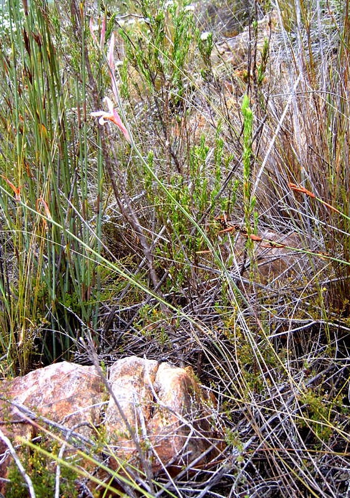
Question: When you look at this picture and think about how far things are from the camera, which would you say is nearer, the point at (47, 275) or the flowering stalk?
Answer: Pretty sure it's the flowering stalk.

Question: For this image, determine the depth of the point at (67, 324). Answer in mm.
Answer: It's 1340 mm away.

Question: How far does the camera sit from the rock at (158, 414) in mm?
Answer: It's 1073 mm away.

Question: How far is the rock at (158, 414) to the pink flower at (111, 117) in mm?
Answer: Best guess: 489 mm.

Question: How far back from the pink flower at (111, 117) is the point at (138, 340) along the optical axis in mm?
Answer: Estimated 329 mm.

Question: Work out how far the point at (144, 418) is from the camera's viewpoint. Answer in mm.
Answer: Roughly 1068 mm from the viewpoint.

